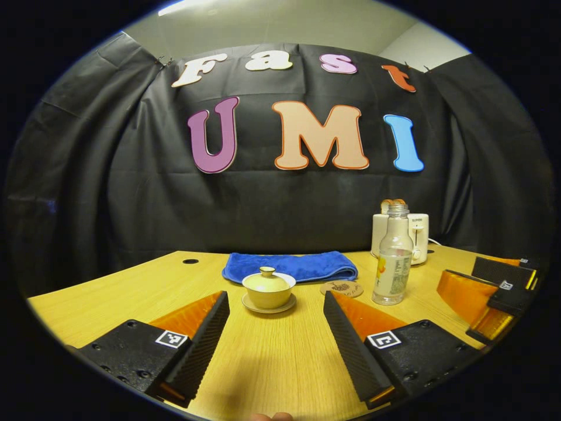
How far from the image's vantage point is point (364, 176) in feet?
2.011

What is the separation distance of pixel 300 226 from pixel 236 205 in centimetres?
25.0

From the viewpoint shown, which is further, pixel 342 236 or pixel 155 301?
pixel 342 236

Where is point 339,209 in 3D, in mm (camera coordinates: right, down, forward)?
(209, -4, 636)

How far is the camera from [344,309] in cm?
10.9

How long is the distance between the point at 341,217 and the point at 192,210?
57.3cm

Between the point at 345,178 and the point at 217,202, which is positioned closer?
the point at 345,178

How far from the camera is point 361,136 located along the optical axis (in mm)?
600

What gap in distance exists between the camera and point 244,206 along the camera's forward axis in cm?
66.8

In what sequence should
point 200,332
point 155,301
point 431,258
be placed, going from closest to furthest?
point 200,332 < point 155,301 < point 431,258

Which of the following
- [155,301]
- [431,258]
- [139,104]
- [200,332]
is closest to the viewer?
[200,332]

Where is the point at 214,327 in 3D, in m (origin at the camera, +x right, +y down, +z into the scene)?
(-0.043, 0.087, 0.094)

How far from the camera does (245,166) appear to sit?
644 millimetres

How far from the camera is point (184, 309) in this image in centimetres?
10.0

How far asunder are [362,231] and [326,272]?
1.047 ft

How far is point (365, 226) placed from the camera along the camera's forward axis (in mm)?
635

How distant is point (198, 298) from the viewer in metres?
0.293

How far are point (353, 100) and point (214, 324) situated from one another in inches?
33.47

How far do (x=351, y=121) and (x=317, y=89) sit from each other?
21.8 cm

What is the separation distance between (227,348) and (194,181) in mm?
676

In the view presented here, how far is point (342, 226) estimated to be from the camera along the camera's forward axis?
645mm

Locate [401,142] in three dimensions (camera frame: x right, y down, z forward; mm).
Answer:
(481, -308, 587)

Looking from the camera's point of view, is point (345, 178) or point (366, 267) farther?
point (345, 178)
